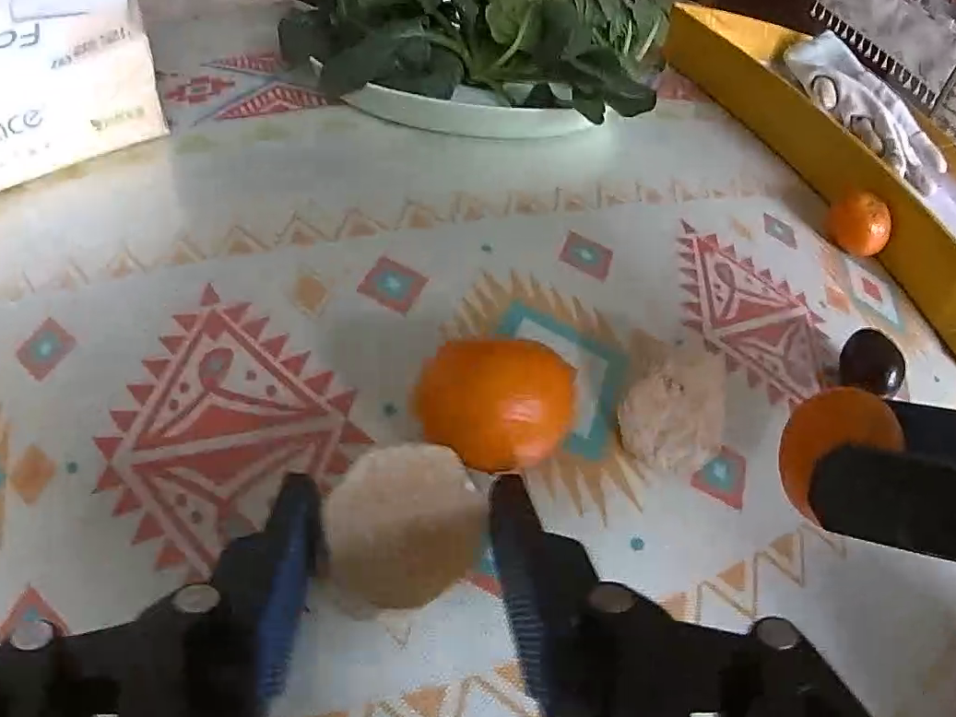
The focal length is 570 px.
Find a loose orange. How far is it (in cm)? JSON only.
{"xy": [495, 402], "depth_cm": 11.5}
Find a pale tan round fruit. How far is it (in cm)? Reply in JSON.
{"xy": [403, 524], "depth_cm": 10.8}
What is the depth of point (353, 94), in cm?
23.3
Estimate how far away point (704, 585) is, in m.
0.12
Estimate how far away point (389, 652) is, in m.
0.11
